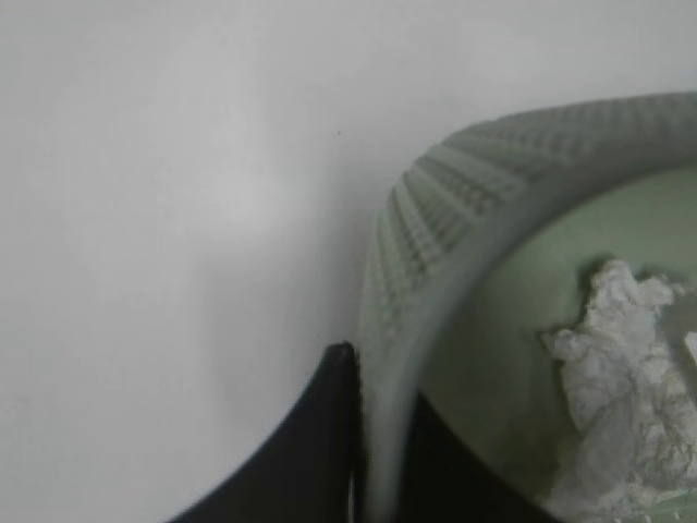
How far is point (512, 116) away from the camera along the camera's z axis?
0.643 feet

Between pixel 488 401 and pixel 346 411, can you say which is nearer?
pixel 346 411

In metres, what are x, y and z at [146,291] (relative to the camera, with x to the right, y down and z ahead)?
(-0.075, 0.018, 0.199)

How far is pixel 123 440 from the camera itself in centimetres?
20.9

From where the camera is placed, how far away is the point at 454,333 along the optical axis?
161 mm

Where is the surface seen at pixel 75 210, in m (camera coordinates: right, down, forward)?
(-0.097, -0.012, 0.192)

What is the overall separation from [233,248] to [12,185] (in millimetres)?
79

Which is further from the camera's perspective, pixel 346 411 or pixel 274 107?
pixel 274 107

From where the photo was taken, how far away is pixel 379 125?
19.4 cm

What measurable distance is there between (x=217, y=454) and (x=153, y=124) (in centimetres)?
12.9

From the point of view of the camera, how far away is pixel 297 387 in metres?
0.211

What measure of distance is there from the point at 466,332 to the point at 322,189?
74 mm

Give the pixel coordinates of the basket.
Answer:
(457, 197)

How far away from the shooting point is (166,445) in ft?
0.692

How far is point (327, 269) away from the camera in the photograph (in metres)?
0.203

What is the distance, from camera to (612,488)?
0.539 feet

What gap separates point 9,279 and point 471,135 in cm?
17.4
